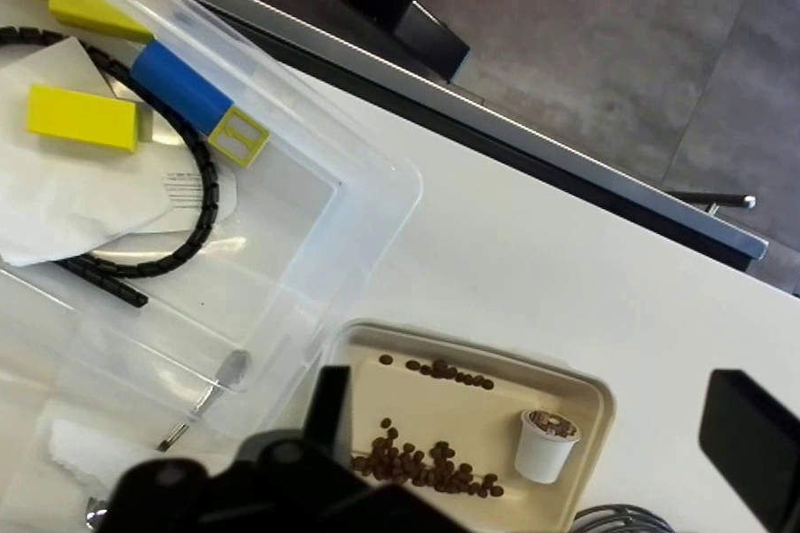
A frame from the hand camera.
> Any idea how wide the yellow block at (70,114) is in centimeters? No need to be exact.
3
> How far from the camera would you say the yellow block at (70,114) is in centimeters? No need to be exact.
41
